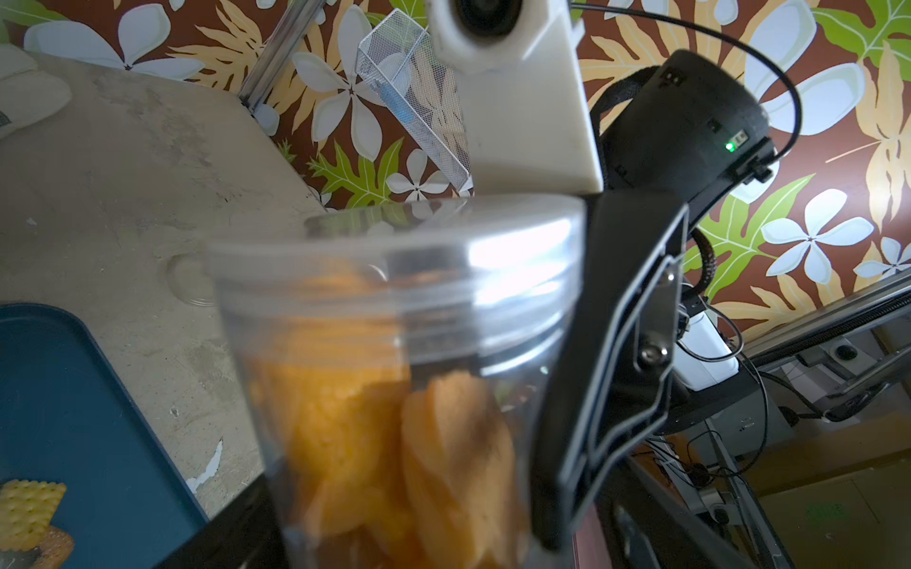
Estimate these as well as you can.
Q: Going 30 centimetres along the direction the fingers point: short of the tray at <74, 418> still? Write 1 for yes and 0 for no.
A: 0
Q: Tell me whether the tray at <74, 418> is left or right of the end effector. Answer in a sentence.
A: In the photo, the tray at <74, 418> is found to the left of the gripper.
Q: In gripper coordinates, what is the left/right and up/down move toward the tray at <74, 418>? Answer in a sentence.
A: To line the gripper up with the tray at <74, 418> in its own frame, it should move 32.0 centimetres left and 13.1 centimetres down.
